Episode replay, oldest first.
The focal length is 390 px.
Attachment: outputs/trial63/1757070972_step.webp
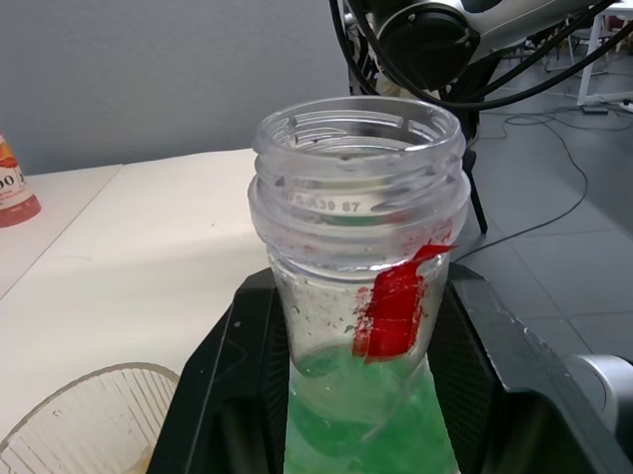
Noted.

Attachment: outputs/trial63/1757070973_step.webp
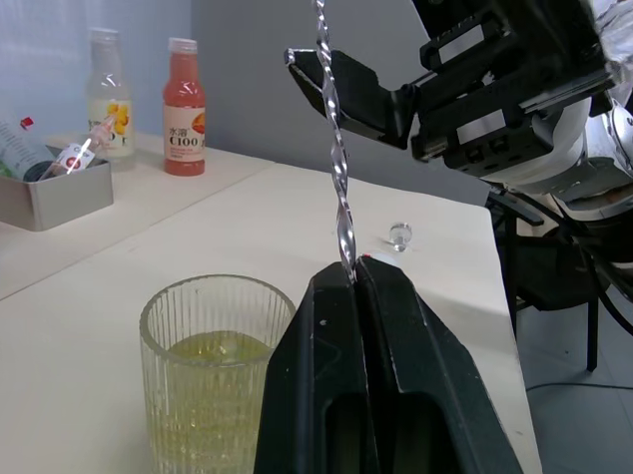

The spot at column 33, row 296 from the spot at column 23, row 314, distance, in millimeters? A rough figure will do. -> About 24 mm.
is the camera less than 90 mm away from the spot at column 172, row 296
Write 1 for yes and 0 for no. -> 0
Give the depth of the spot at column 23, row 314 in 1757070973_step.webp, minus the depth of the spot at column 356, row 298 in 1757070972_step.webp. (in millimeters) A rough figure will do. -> 225 mm.
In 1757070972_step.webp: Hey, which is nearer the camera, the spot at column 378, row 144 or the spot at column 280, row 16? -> The spot at column 378, row 144.
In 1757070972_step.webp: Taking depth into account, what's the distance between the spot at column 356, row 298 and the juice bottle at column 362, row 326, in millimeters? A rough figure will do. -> About 6 mm.
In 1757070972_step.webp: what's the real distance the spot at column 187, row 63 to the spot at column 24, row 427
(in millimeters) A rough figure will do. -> About 607 mm.
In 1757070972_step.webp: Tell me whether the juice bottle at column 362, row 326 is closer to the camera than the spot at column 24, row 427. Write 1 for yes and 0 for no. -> 1
